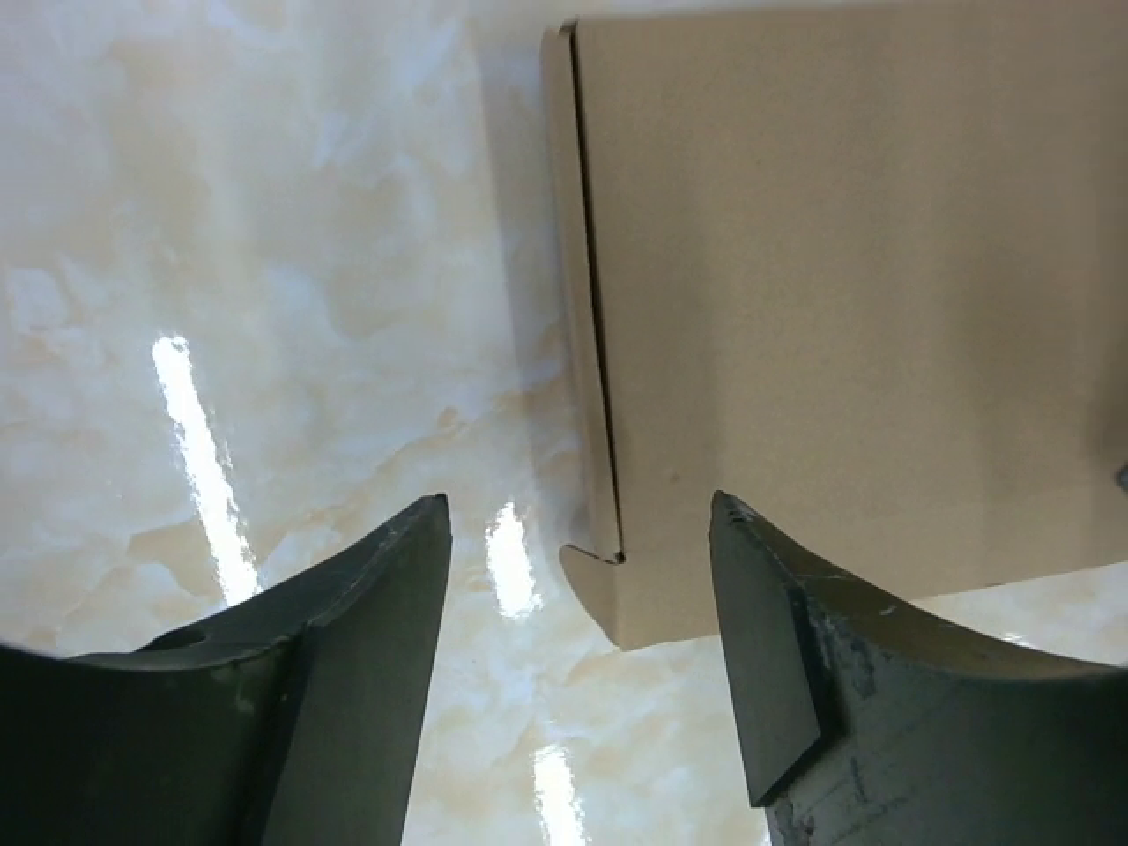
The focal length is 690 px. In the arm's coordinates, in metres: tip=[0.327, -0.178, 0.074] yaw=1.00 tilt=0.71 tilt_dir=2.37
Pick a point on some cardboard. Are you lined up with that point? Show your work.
Cardboard: pixel (843, 219)
Spot straight below the gripper: (546, 453)
Offset right in the picture ≈ 0.072 m
Offset up in the picture ≈ 0.065 m
Picture right, in the arm's axes = (cos(yaw), sin(yaw)) = (cos(1.00), sin(1.00)) = (0.540, 0.841)
Picture up, in the arm's axes = (-sin(yaw), cos(yaw)) = (-0.841, 0.540)
Move = offset right * picture right + offset up * picture up = 0.072 * (0.540, 0.841) + 0.065 * (-0.841, 0.540) = (-0.016, 0.096) m
Target = tip + move = (0.327, -0.178) + (-0.016, 0.096) = (0.311, -0.082) m
Distance to move = sqrt((-0.016)^2 + 0.096^2) = 0.097 m
Lined up (within 0.02 m)? 0.097 >= 0.02, so no
